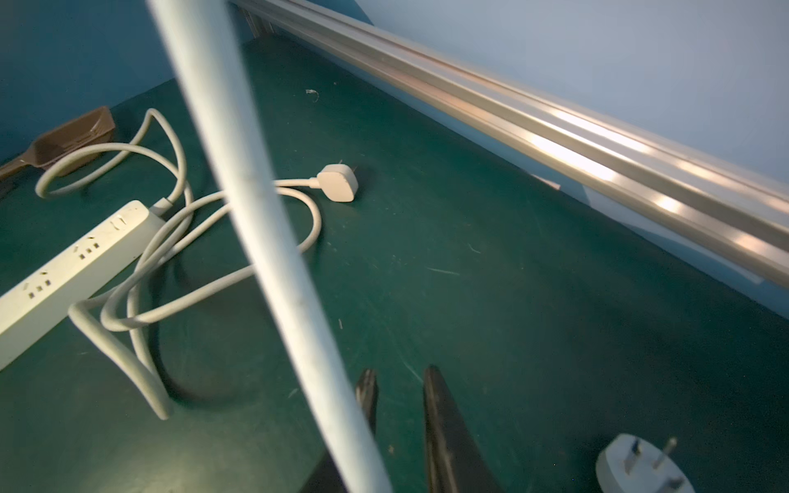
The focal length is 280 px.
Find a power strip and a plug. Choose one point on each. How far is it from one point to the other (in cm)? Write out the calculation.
Power strip: pixel (86, 259), depth ≈ 25.4 cm
Plug: pixel (338, 182), depth ≈ 27.0 cm
Offset in the image plane ≈ 23.9 cm
Depth offset = 27.0 - 25.4 = 1.6 cm
Straight-line distance = √(offset in the image plane² + depth offset²) = √(23.9² + 1.6²) = 24.0 cm
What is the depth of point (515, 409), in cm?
17.7
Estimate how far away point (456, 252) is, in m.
0.24
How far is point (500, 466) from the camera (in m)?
0.16
